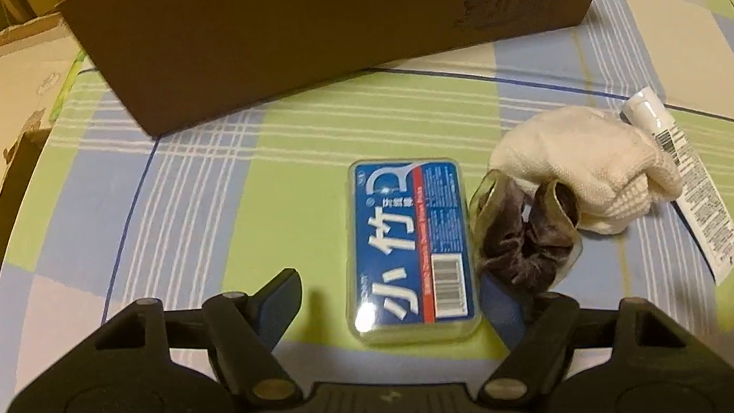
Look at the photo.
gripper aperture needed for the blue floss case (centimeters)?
around 5.0 cm

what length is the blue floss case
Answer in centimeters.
around 8.2 cm

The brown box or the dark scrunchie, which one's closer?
the dark scrunchie

